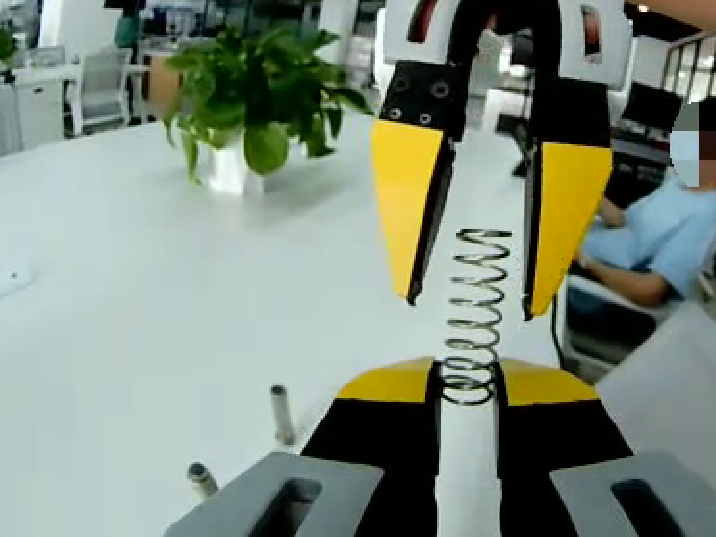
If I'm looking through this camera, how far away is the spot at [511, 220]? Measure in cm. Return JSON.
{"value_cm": 73.7}
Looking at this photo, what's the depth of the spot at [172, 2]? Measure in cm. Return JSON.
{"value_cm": 469.4}
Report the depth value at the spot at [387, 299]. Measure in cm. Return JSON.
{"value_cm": 48.3}
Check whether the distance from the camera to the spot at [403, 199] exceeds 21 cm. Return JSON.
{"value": false}
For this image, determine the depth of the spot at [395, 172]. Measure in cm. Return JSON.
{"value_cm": 10.8}
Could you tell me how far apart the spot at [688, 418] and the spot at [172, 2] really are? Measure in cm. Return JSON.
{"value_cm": 668.3}
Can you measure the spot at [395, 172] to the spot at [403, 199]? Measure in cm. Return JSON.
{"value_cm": 0.8}
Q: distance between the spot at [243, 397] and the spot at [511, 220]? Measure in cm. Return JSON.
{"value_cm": 59.9}
